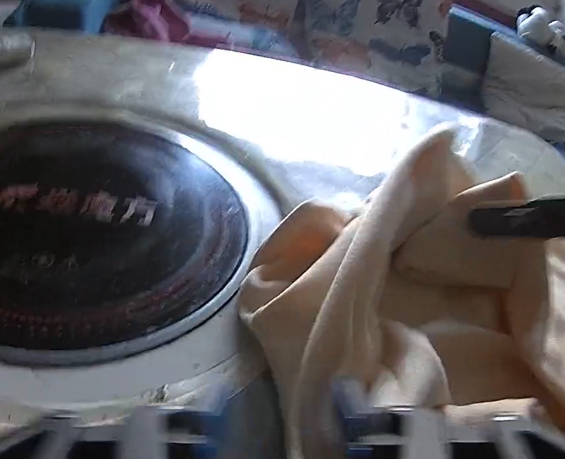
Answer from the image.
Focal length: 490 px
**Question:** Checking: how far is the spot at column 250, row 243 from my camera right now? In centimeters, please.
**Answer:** 29.0

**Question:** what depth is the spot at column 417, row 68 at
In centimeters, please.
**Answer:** 181.4

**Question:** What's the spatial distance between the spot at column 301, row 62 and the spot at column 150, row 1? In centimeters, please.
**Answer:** 56.6

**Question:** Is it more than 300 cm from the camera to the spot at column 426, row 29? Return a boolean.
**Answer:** false

